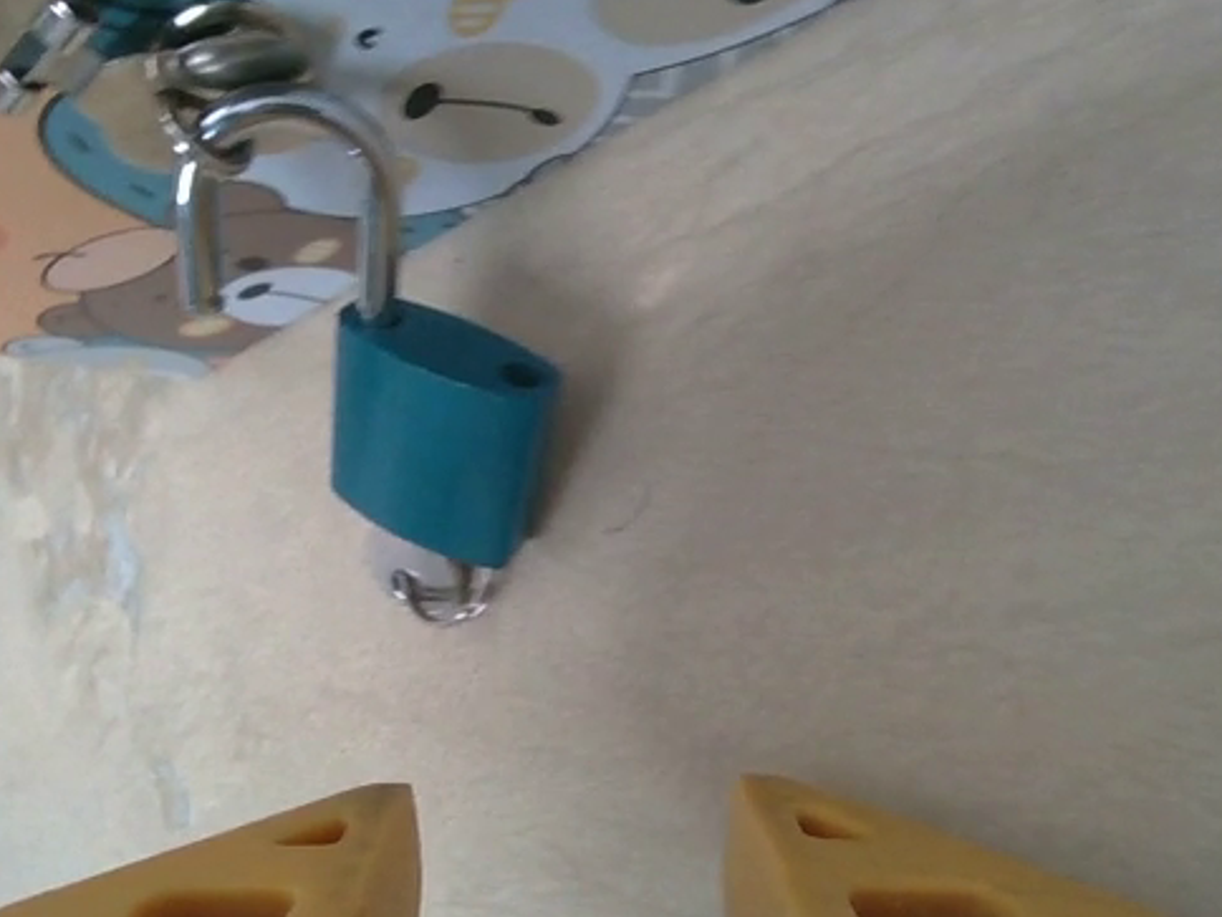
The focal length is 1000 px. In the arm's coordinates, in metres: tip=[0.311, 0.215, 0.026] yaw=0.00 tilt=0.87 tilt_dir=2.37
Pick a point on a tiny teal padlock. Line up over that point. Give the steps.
Tiny teal padlock: pixel (438, 430)
Where the gripper would land: (662, 803)
Offset right in the picture ≈ -0.014 m
Offset up in the picture ≈ 0.039 m
Picture right, in the arm's axes = (cos(yaw), sin(yaw)) = (cos(0.00), sin(0.00)) = (1.000, 0.000)
Picture up, in the arm's axes = (-sin(yaw), cos(yaw)) = (0.000, 1.000)
Move = offset right × picture right + offset up × picture up = -0.014 × (1.000, 0.000) + 0.039 × (0.000, 1.000) = (-0.014, 0.039) m
Goal = tip + move = (0.311, 0.215) + (-0.014, 0.039) = (0.297, 0.254) m
Distance to move = √((-0.014)² + 0.039²) = 0.041 m
Lined up before moving (within 0.02 m)? 0.041 ≥ 0.02, so no
